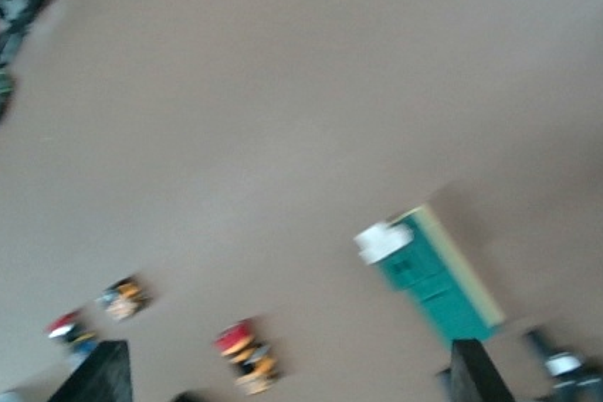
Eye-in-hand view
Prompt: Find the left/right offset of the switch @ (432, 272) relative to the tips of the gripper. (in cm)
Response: 9.6 to the right

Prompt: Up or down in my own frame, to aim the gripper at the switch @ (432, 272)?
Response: down

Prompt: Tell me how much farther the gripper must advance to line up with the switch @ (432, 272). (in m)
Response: 0.265

